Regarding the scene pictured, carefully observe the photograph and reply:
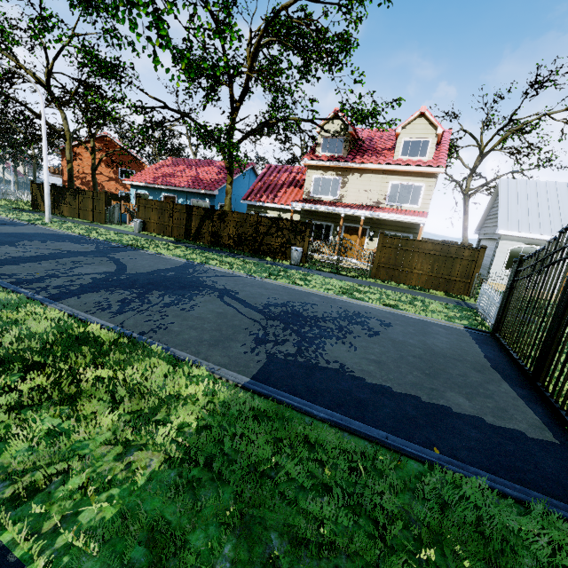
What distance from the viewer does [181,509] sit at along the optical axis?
8.01 feet

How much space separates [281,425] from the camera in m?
3.77

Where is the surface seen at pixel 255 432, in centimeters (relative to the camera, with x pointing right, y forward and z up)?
(-36, 353, -185)

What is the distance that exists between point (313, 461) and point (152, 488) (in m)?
1.69

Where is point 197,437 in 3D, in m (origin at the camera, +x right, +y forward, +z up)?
(-0.99, 3.25, -1.75)

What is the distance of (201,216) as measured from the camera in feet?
61.6

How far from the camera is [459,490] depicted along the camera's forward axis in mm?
3184

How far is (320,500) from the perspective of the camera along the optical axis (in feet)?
8.86

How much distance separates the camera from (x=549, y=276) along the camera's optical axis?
6332 mm

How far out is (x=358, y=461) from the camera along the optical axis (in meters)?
3.29

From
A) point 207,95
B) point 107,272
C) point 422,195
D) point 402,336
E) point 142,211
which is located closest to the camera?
point 402,336

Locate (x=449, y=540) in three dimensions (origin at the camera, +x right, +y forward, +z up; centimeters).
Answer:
(145, 250, -225)

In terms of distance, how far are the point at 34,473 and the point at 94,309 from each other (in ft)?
15.5

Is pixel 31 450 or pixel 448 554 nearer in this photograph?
pixel 448 554

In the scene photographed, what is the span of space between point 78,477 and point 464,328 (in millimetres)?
10225

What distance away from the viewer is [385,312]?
9742 mm

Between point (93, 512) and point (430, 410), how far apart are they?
14.8 feet

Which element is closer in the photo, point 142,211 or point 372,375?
point 372,375

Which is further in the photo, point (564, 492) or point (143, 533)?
point (564, 492)

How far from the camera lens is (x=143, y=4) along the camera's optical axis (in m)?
8.88

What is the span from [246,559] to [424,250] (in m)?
14.0

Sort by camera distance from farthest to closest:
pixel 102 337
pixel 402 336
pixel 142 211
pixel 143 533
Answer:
1. pixel 142 211
2. pixel 402 336
3. pixel 102 337
4. pixel 143 533

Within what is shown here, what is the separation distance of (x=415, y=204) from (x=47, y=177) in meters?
24.2
